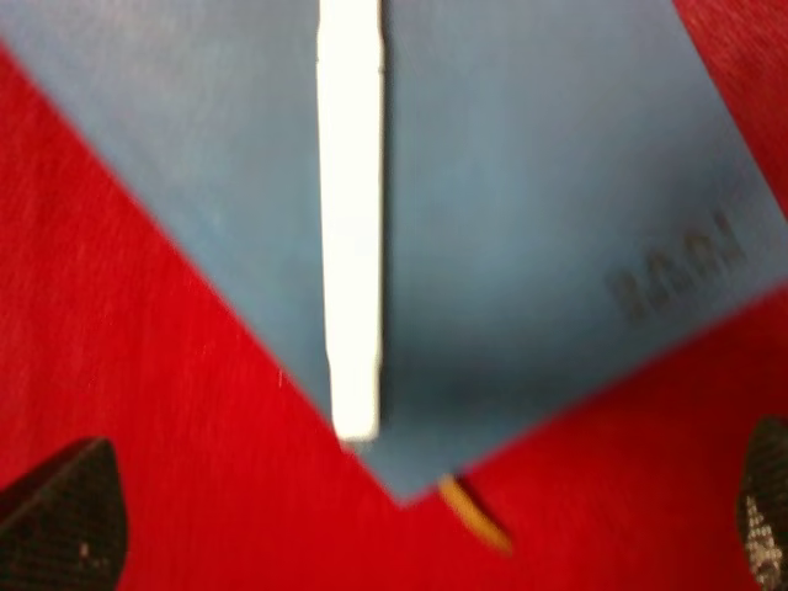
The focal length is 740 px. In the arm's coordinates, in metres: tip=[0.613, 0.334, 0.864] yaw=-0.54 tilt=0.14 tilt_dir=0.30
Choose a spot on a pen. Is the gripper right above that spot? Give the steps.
Pen: at (351, 246)
Where the gripper would land: (378, 297)
Offset right in the picture ≈ -0.008 m
Offset up in the picture ≈ 0.015 m
Picture right, in the arm's axes = (cos(yaw), sin(yaw)) = (cos(-0.54), sin(-0.54)) = (0.858, -0.514)
Picture up, in the arm's axes = (-sin(yaw), cos(yaw)) = (0.514, 0.858)
Move = offset right × picture right + offset up × picture up = -0.008 × (0.858, -0.514) + 0.015 × (0.514, 0.858) = (0.001, 0.017) m
Target = tip + move = (0.613, 0.334) + (0.001, 0.017) = (0.614, 0.351) m
Distance to move = √(0.001² + 0.017²) = 0.017 m
Lined up (within 0.02 m)? 0.017 < 0.02, so yes
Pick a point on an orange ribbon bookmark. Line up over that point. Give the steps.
Orange ribbon bookmark: at (474, 515)
Where the gripper would land: (378, 297)
Offset right in the picture ≈ 0.035 m
Offset up in the picture ≈ -0.089 m
Picture right, in the arm's axes = (cos(yaw), sin(yaw)) = (cos(-0.54), sin(-0.54)) = (0.858, -0.514)
Picture up, in the arm's axes = (-sin(yaw), cos(yaw)) = (0.514, 0.858)
Move = offset right × picture right + offset up × picture up = 0.035 × (0.858, -0.514) + (-0.089) × (0.514, 0.858) = (-0.016, -0.094) m
Target = tip + move = (0.613, 0.334) + (-0.016, -0.094) = (0.597, 0.240) m
Distance to move = √((-0.016)² + (-0.094)²) = 0.095 m
Lined up to begin with (within 0.02 m)? 0.095 ≥ 0.02, so no
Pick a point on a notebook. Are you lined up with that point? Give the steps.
Notebook: at (542, 185)
Where the gripper would land: (378, 297)
Offset right in the picture ≈ 0.049 m
Offset up in the picture ≈ 0.031 m
Picture right, in the arm's axes = (cos(yaw), sin(yaw)) = (cos(-0.54), sin(-0.54)) = (0.858, -0.514)
Picture up, in the arm's axes = (-sin(yaw), cos(yaw)) = (0.514, 0.858)
Move = offset right × picture right + offset up × picture up = 0.049 × (0.858, -0.514) + 0.031 × (0.514, 0.858) = (0.058, 0.001) m
Target = tip + move = (0.613, 0.334) + (0.058, 0.001) = (0.671, 0.335) m
Distance to move = √(0.058² + 0.001²) = 0.058 m
Lined up (within 0.02 m)? 0.058 ≥ 0.02, so no
